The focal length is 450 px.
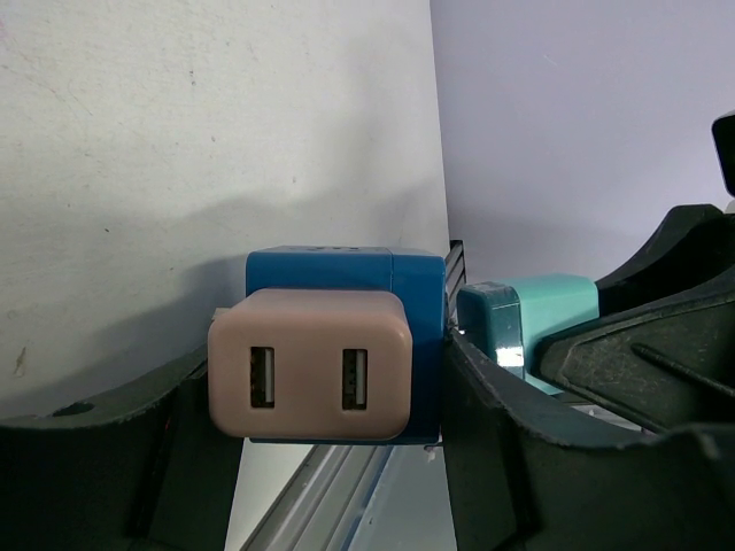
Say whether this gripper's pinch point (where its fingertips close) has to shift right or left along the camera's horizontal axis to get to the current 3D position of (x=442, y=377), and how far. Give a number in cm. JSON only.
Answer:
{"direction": "right", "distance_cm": 2.8}

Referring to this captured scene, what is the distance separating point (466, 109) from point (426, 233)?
0.833ft

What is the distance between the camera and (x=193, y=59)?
159mm

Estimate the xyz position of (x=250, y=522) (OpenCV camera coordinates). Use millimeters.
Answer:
(-48, 102, 187)

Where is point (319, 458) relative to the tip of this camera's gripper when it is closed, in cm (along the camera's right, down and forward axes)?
(-1.9, 8.1, 9.7)

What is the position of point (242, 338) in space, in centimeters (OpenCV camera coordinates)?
(-2.4, 1.2, 8.8)

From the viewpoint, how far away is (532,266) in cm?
67.4

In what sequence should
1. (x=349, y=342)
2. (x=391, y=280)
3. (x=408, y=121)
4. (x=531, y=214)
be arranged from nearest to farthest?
(x=349, y=342) < (x=391, y=280) < (x=408, y=121) < (x=531, y=214)

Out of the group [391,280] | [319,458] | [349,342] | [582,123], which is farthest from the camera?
[582,123]

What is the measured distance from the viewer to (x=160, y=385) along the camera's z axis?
0.089m

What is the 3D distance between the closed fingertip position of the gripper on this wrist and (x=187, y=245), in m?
0.063

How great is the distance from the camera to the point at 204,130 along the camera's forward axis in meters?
0.164

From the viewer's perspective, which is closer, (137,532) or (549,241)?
(137,532)

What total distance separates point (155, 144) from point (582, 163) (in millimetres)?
601

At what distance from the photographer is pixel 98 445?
2.39 inches

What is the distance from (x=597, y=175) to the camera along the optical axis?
23.85 inches

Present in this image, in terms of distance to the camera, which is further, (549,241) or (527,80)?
(549,241)

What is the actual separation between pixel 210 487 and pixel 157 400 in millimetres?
36

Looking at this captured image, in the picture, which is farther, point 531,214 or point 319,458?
point 531,214

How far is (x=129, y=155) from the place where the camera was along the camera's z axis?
0.435 ft

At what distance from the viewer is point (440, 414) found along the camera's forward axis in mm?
128

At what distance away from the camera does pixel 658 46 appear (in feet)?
1.770

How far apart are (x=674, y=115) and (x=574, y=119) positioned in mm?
115

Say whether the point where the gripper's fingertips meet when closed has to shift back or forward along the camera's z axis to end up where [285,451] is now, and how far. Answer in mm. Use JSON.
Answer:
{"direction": "forward", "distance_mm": 64}

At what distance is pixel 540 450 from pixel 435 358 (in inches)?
2.52

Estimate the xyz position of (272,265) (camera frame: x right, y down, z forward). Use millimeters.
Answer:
(-26, -4, 128)
